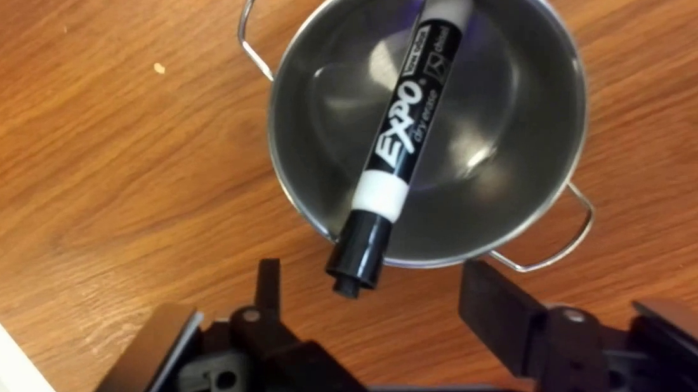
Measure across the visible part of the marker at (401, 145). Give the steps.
Physical size ≈ 1.6 cm
Endpoints: (376, 136), (421, 152)
Size in the image = sqrt((421 - 376)^2 + (152 - 136)^2) = 48 px
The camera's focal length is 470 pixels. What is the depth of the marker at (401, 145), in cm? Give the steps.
Distance from the camera = focal length * physical size / size in the image = 470 * 1.6 / 48 = 15.7 cm
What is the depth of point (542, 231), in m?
0.222
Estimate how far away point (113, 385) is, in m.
0.094
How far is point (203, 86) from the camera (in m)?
0.228
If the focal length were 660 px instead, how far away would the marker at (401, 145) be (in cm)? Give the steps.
Distance from the camera = focal length * physical size / size in the image = 660 * 1.6 / 48 = 22.0 cm
